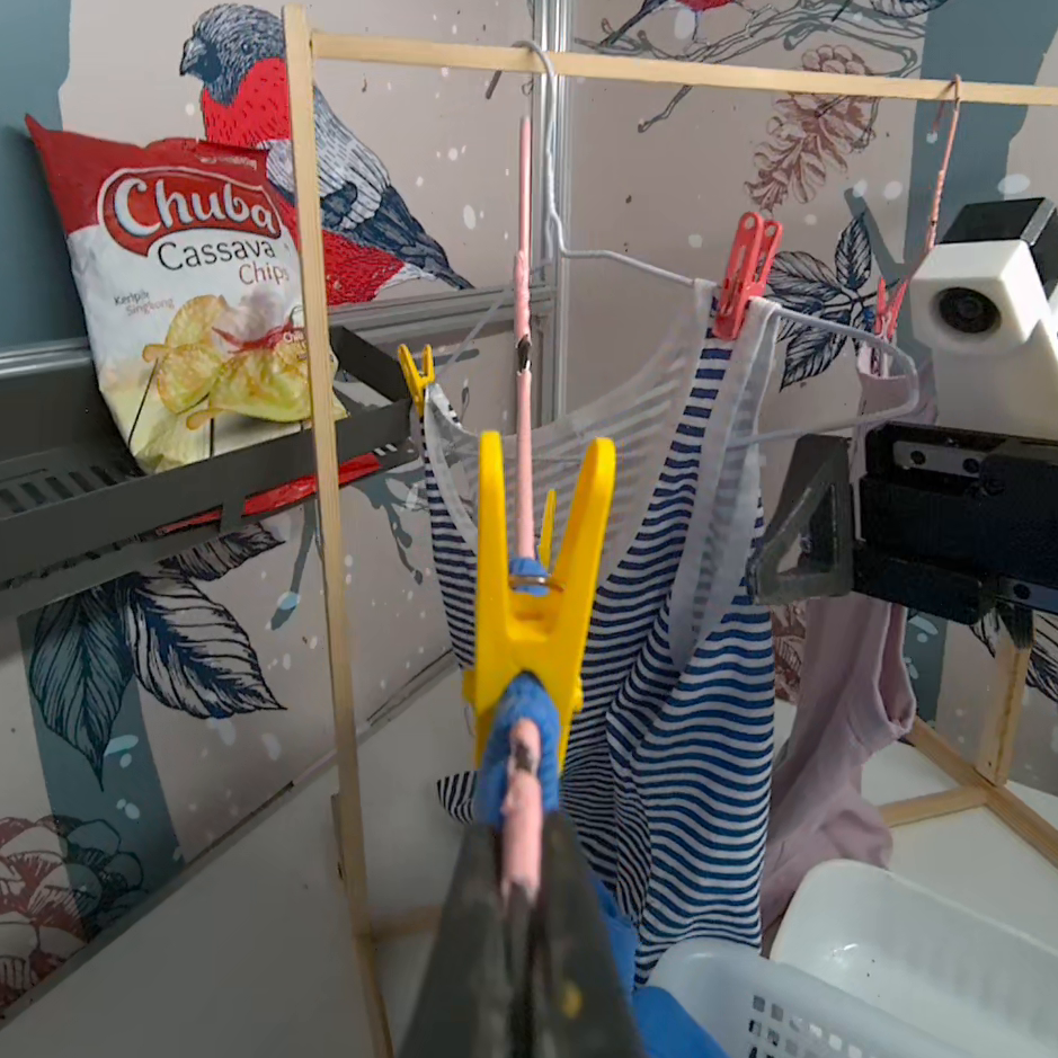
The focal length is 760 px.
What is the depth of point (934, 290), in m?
0.261
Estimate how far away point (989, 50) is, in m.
0.712
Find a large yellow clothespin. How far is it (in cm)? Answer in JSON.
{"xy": [523, 650], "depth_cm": 10.7}
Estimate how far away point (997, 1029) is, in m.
0.516
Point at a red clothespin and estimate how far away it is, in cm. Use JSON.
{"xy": [756, 242], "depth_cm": 40.5}
